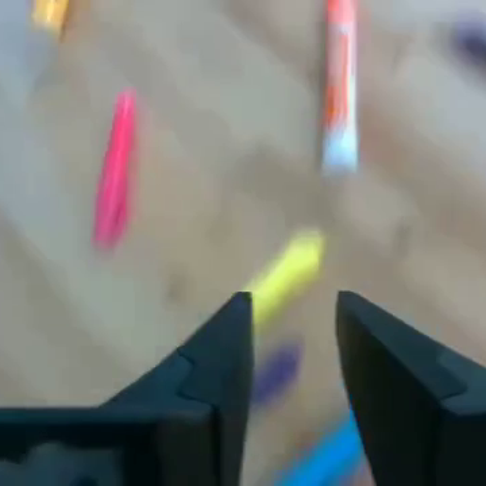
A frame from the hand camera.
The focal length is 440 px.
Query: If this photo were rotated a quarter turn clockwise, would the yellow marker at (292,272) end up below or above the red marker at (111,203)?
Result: below
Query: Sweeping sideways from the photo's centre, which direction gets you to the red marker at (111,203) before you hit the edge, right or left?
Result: left
